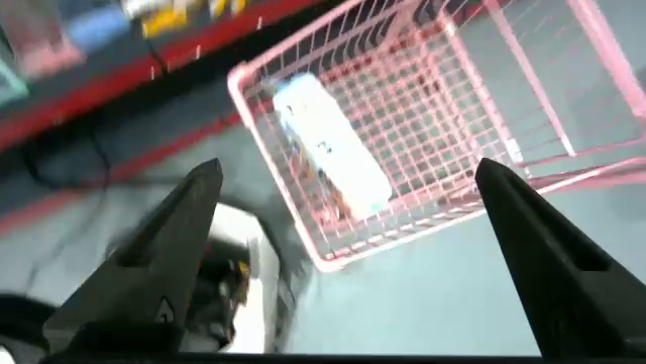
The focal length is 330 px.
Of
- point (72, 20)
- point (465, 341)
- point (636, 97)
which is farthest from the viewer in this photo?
point (465, 341)

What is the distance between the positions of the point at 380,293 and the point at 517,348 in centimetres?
47.8

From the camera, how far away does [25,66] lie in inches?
26.74

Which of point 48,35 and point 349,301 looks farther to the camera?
point 349,301

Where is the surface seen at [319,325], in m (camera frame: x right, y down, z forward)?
(-0.001, 0.475, 1.114)

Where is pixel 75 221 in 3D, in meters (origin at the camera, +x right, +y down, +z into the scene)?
(-0.871, 0.130, 1.164)

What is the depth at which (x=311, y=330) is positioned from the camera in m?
1.117

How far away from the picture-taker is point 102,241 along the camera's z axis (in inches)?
45.66

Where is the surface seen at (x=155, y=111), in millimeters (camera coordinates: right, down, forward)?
(-554, -249, 1105)

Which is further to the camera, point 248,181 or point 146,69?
point 248,181

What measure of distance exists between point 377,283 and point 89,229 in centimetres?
102.8

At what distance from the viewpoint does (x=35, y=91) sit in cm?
70.6

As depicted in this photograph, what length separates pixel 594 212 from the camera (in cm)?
112.2

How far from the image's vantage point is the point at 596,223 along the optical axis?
3.677ft

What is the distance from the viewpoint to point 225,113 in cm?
108.5

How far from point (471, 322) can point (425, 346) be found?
0.567 ft

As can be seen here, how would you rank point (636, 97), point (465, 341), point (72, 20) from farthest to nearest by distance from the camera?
point (465, 341)
point (72, 20)
point (636, 97)

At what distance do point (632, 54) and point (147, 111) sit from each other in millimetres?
1702

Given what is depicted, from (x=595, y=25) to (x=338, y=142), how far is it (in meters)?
0.358

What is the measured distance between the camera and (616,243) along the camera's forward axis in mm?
1115

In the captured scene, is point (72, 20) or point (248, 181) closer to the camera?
point (72, 20)

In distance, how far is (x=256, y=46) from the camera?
3.510 ft

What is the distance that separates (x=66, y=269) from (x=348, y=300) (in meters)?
1.013
